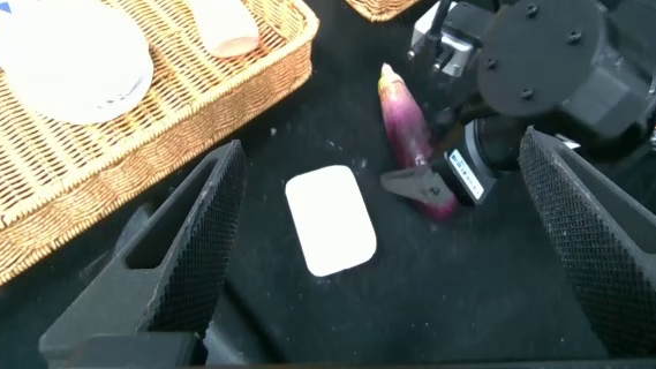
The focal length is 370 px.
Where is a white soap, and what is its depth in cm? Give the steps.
Pixel: (332, 223)
Edge pixels: (316, 171), (346, 268)
Apparent size = √((346 − 316)² + (268 − 171)²) = 102 px
Physical size ≈ 8.4 cm
Depth = focal length × physical size ÷ apparent size = 370 × 8.4 ÷ 102 = 30.5 cm
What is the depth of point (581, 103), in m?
0.167
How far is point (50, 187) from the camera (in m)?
0.238
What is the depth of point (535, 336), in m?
0.310
